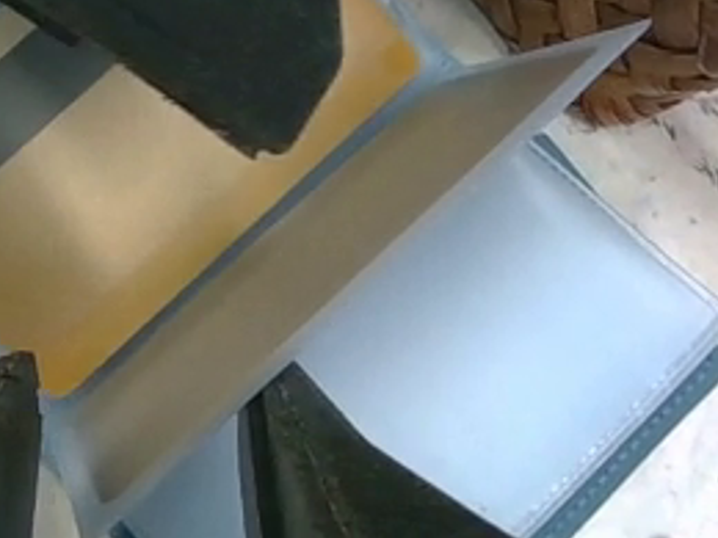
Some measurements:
farther target (pixel (x=62, y=241), pixel (x=343, y=395)): pixel (x=343, y=395)
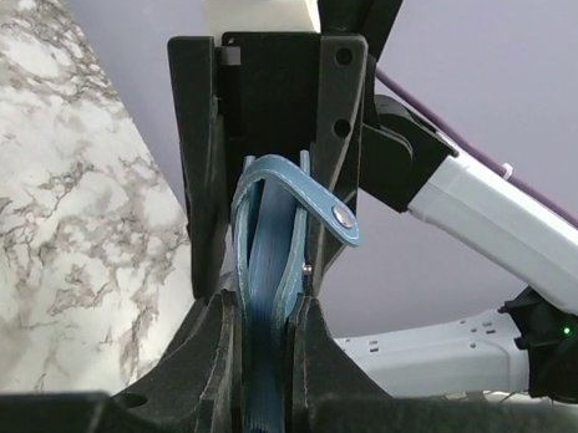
farther target (pixel (x=131, y=54), pixel (x=543, y=357)): pixel (x=131, y=54)
